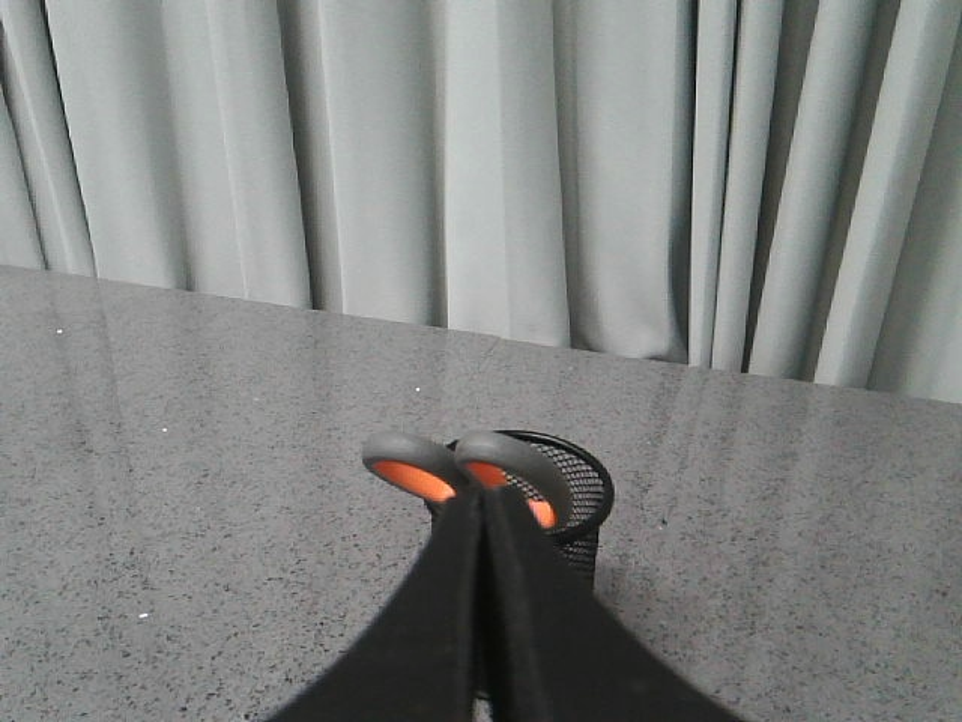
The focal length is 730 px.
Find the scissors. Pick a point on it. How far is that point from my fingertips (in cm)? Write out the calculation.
Where the fingertips would meet: at (491, 545), depth ≈ 11.7 cm
Scissors: at (492, 459), depth ≈ 24.2 cm
Ahead = object depth - fingertip depth = 24.2 - 11.7 = 12.5 cm
Right of the fingertips ≈ 0.1 cm
Down from the fingertips ≈ 0.6 cm
Total distance = sqrt(ahead^2 + right^2 + down^2) = sqrt(12.5^2 + 0.1^2 + 0.6^2) = 12.5 cm
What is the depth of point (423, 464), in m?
0.257
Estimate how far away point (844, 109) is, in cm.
62.0
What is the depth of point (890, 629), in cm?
39.6
